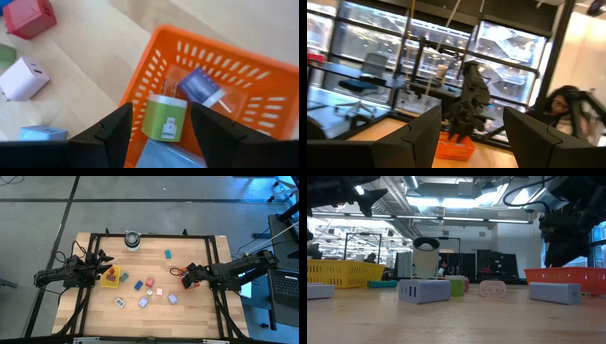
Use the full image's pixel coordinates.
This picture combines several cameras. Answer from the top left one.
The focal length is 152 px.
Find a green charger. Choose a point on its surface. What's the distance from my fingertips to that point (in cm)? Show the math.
Where the fingertips would meet: pixel (163, 109), depth ≈ 10.9 cm
Green charger: pixel (164, 118), depth ≈ 12.5 cm
Ahead = object depth - fingertip depth = 12.5 - 10.9 = 1.6 cm
Right of the fingertips ≈ 0.2 cm
Down from the fingertips ≈ 1.0 cm
Straight-line distance = √(ahead² + right² + down²) = √(1.6² + 0.2² + 1.0²) = 1.9 cm
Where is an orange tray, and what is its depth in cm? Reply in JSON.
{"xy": [243, 79], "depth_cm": 13.8}
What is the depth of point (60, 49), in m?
0.21
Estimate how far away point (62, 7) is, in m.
0.23
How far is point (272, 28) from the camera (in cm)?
15.9
